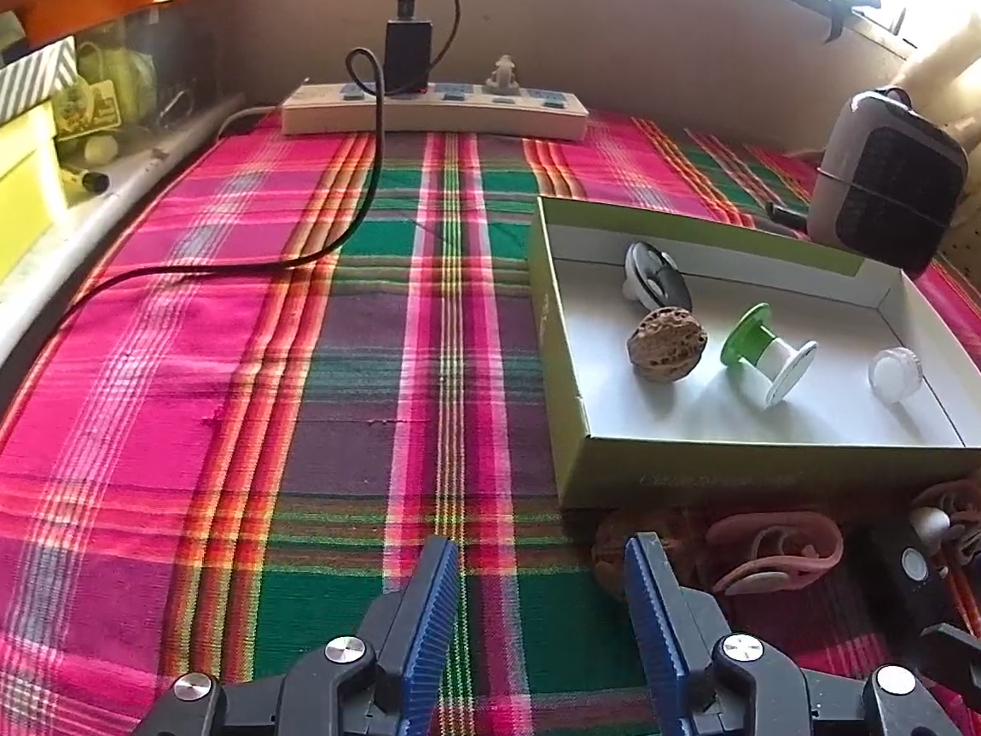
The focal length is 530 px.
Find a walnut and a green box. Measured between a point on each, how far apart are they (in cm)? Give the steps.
Walnut: pixel (665, 347), depth ≈ 19.1 cm
Green box: pixel (627, 440), depth ≈ 13.8 cm
Gap across the image ≈ 3.9 cm
Depth gap = 19.1 - 13.8 = 5.3 cm
Total distance = √(gap across the image² + depth gap²) = √(3.9² + 5.3²) = 6.6 cm
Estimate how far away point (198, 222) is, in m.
0.24
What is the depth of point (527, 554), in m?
0.15
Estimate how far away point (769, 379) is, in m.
0.21
